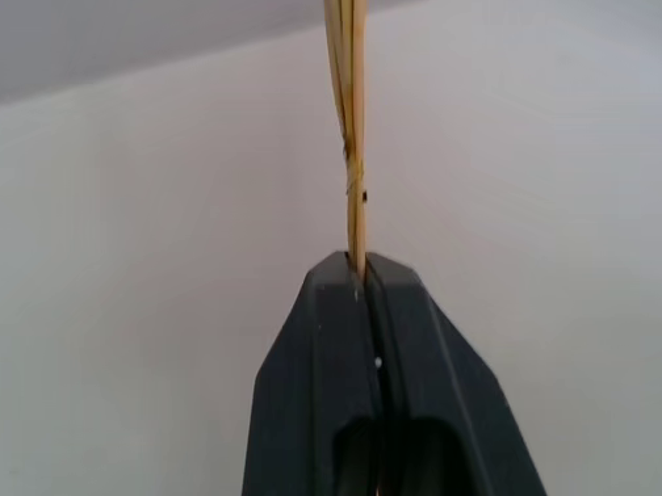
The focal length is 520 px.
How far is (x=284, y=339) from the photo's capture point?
7.1 cm

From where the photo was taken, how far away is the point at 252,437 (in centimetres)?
6.0

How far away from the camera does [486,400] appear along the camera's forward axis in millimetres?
66

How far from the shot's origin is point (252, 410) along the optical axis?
0.063 m

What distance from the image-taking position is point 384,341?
7.1cm

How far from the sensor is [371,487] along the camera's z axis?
0.213 ft

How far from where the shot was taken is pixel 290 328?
0.072 m

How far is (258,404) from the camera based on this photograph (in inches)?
2.48

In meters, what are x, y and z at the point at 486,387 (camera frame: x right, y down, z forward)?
(0.020, 0.018, 0.067)

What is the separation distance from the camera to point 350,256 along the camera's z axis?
0.300 feet
